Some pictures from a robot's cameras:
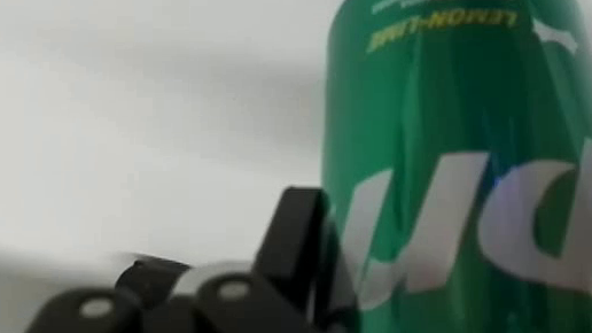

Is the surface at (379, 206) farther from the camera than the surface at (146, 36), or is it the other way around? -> The surface at (146, 36)
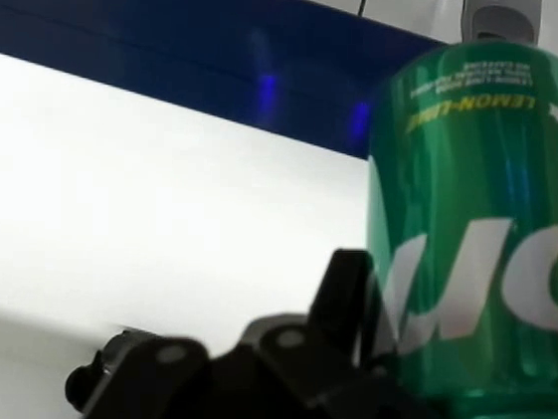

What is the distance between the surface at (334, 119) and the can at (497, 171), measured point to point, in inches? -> 5.3 in
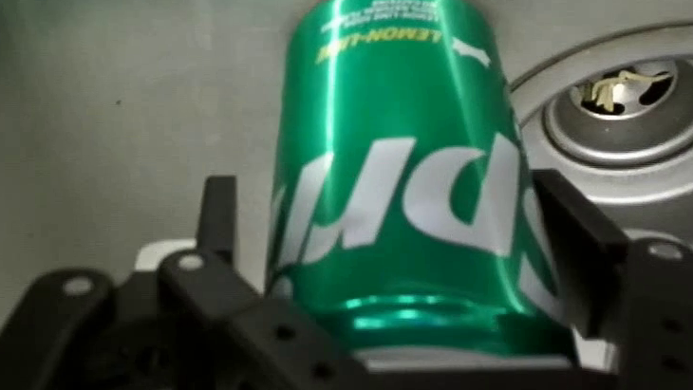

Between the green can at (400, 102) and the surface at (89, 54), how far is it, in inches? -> 3.6 in
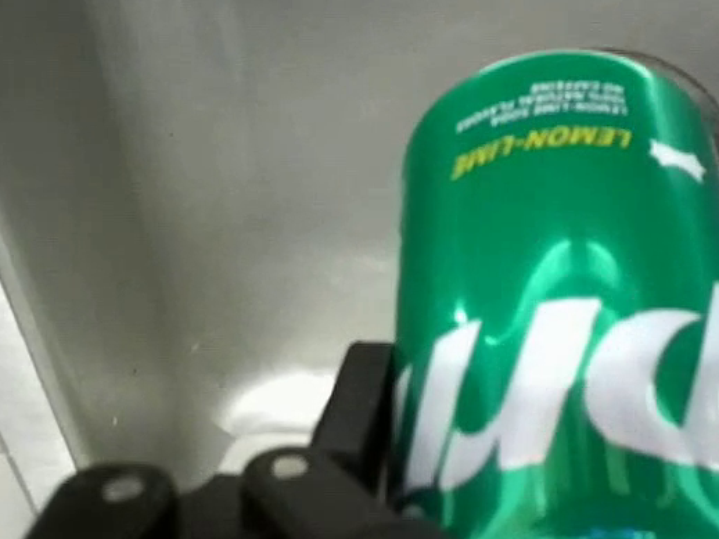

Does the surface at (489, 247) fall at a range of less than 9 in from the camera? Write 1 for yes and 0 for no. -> 1
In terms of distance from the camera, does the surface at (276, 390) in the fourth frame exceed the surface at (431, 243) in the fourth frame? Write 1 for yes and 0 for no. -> 1
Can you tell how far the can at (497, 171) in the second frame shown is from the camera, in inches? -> 5.5 in
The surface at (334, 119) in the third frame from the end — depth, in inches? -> 10.6 in
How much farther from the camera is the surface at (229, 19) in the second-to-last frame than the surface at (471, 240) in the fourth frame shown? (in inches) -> 1.3 in
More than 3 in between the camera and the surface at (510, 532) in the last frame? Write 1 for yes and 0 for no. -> 1
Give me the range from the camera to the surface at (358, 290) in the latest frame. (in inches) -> 17.4 in
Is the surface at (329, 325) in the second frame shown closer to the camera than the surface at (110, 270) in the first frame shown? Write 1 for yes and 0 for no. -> 1
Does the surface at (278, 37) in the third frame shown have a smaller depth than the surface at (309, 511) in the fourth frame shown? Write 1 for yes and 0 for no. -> 0
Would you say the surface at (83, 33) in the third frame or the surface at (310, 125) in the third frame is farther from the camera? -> The surface at (83, 33) in the third frame
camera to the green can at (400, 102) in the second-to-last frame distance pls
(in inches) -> 5.8 in
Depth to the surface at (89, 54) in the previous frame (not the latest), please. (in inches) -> 7.2 in
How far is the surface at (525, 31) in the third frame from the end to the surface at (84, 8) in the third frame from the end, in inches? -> 19.7 in
